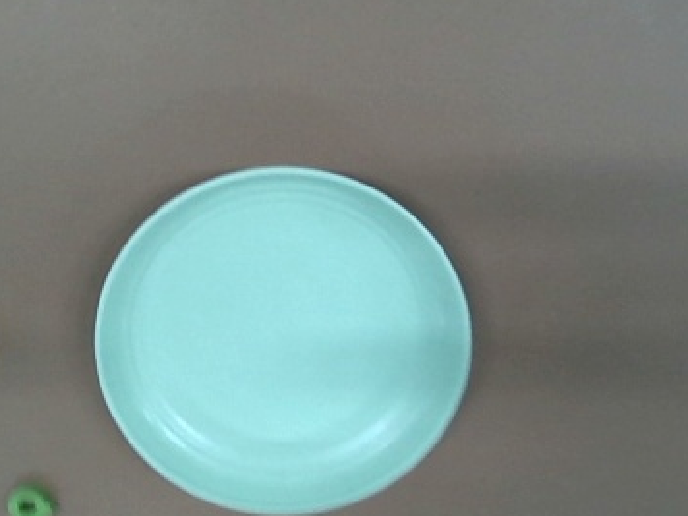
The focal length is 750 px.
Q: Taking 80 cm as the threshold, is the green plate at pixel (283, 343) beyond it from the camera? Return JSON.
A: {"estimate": false}
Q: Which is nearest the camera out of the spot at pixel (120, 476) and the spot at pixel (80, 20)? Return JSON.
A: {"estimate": "spot at pixel (80, 20)"}
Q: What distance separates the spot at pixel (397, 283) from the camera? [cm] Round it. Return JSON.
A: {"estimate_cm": 40}
